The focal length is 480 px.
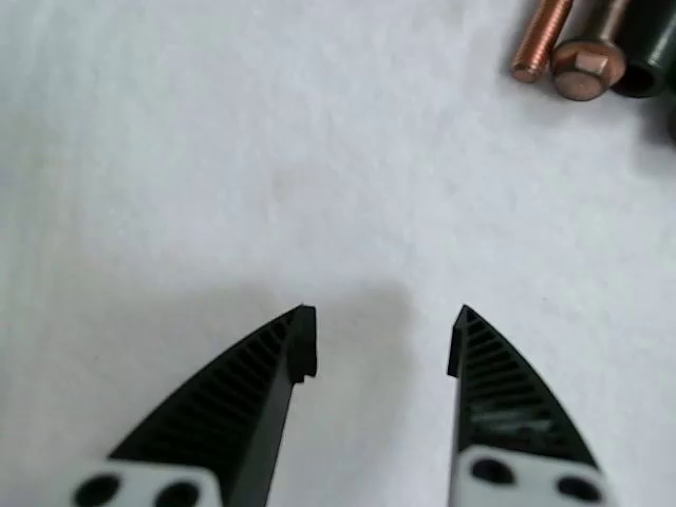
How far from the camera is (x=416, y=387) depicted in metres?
0.140

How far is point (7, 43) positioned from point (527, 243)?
0.178m

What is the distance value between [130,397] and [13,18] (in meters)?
0.129

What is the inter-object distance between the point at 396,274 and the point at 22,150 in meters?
0.123

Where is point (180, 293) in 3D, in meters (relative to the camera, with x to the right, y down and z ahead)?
(-0.048, 0.012, 0.144)

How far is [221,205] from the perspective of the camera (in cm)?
14.7

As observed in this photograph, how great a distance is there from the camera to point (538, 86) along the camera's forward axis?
15.2 centimetres

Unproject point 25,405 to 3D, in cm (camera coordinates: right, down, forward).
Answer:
(-9.2, 4.5, 14.0)

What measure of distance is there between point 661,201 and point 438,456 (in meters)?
0.103

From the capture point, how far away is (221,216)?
147mm

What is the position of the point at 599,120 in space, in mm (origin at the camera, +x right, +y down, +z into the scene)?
(82, -42, 150)

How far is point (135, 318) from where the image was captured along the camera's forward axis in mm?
143

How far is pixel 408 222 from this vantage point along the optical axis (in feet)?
0.480

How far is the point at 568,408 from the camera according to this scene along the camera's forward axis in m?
0.140

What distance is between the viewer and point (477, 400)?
92 millimetres

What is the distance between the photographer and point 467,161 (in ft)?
0.488

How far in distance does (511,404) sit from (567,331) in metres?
0.062

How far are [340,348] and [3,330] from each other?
0.101 m
